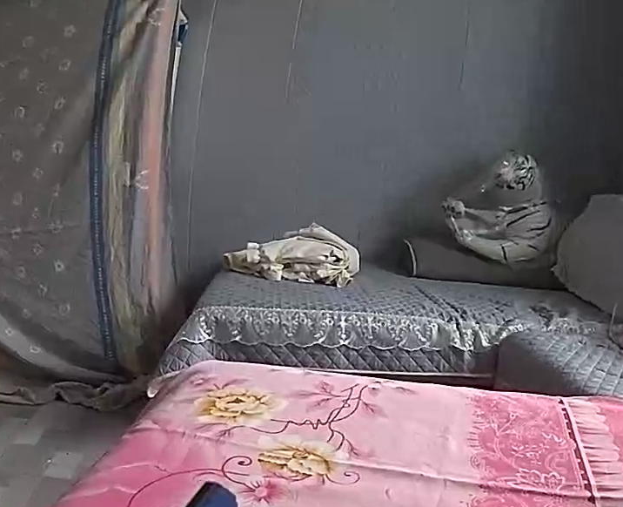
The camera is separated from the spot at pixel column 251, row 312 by 1.559 m.
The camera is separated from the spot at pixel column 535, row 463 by 0.520 m.
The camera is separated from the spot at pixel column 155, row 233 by 2.017 m.
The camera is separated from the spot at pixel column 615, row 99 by 2.453 m.
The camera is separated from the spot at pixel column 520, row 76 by 2.426 m.
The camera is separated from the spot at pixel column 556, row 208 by 2.372 m.
